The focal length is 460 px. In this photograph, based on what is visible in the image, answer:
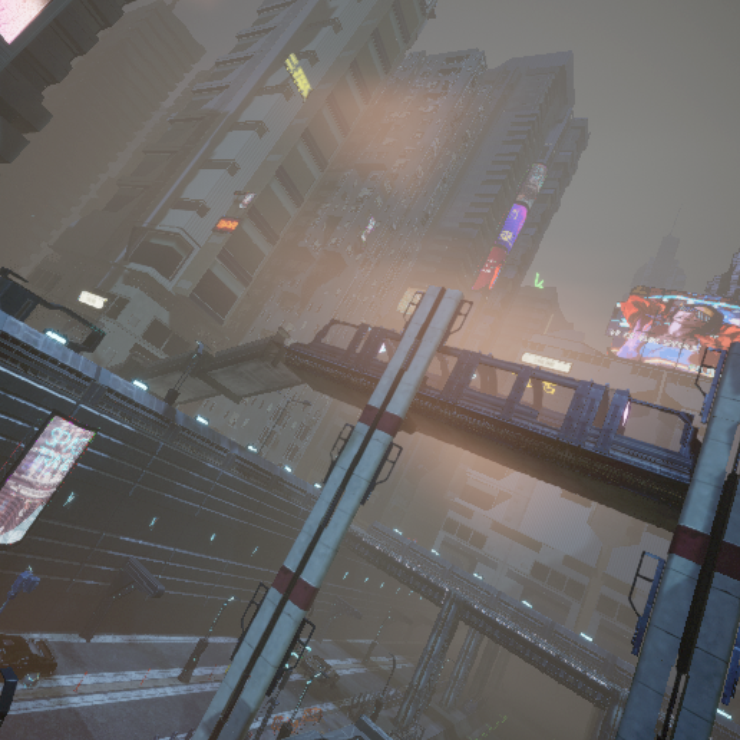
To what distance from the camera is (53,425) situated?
2241 centimetres

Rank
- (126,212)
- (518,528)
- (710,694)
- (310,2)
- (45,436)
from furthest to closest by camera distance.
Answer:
(518,528) → (310,2) → (126,212) → (45,436) → (710,694)

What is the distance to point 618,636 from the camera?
70.6 metres

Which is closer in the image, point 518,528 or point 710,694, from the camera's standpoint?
point 710,694

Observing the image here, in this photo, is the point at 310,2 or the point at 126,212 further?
the point at 310,2

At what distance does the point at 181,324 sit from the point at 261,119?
24.8 meters

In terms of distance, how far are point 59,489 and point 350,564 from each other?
3657 cm

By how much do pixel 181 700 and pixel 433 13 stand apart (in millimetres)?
88253

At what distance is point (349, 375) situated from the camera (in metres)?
28.1

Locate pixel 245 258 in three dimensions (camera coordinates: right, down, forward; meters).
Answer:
(-14.10, -12.56, 50.28)

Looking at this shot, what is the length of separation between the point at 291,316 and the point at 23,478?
45.6 metres

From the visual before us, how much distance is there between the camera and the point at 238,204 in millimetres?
49278

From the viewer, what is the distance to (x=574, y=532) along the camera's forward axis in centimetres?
7851

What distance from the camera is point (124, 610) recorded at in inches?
1158

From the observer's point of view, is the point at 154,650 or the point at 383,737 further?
the point at 154,650

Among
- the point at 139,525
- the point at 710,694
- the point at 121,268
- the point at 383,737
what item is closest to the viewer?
the point at 710,694

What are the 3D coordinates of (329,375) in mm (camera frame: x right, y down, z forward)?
(-2691, 259, 28835)

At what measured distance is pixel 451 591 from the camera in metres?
44.0

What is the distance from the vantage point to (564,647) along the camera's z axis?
2009 inches

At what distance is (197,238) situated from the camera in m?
47.5

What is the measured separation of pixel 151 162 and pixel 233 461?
45856mm

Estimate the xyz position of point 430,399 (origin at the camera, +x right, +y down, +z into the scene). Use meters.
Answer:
(3.14, 1.51, 24.85)

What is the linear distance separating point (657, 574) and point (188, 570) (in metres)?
28.9
